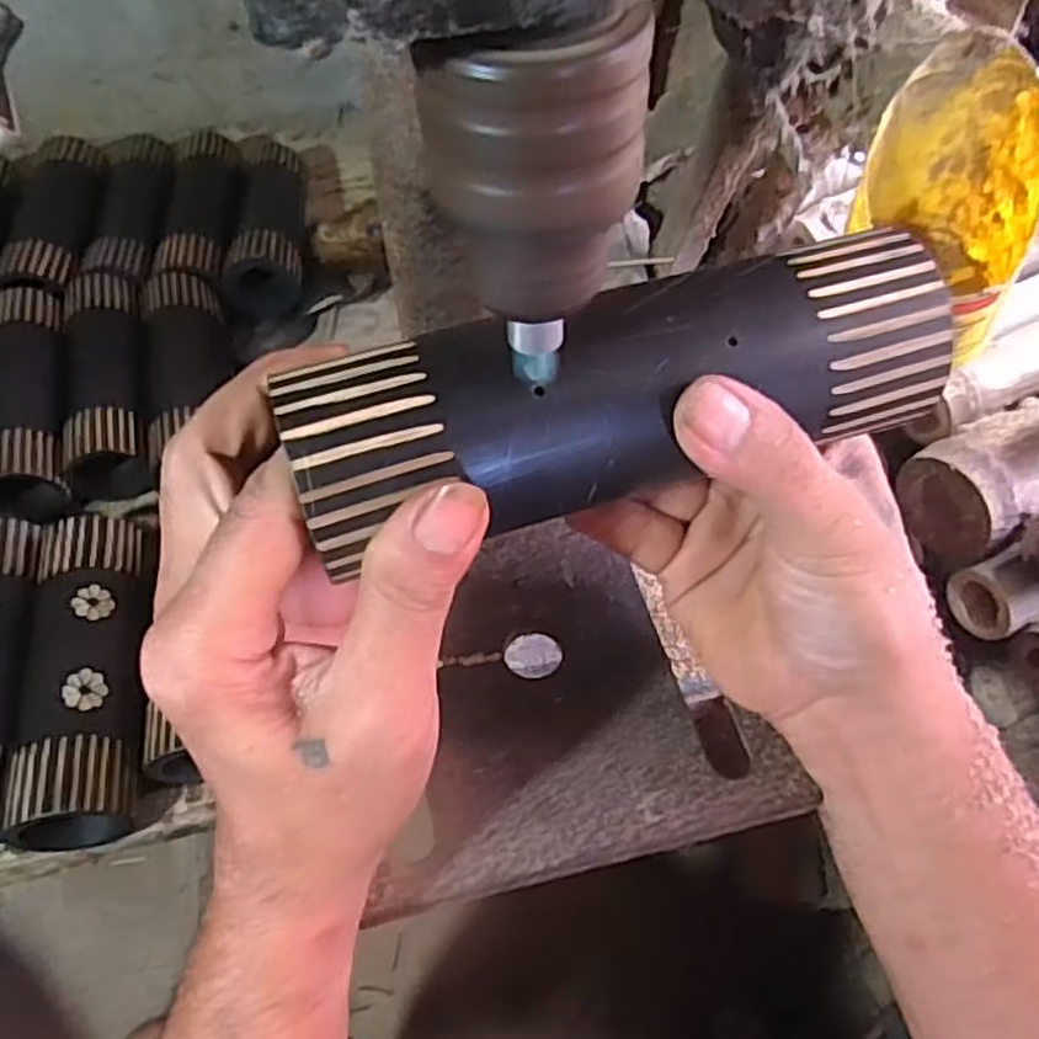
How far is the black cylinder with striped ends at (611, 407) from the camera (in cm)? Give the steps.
Opposite edges: (295, 480), (949, 300)
Actual size: about 17.6 cm
Size in the image = sqrt((949 - 295)^2 + (480 - 300)^2) = 678 px
Focal length: about 840 px
Distance = focal length * actual size / size in the image = 840 * 17.6 / 678 = 21.8 cm
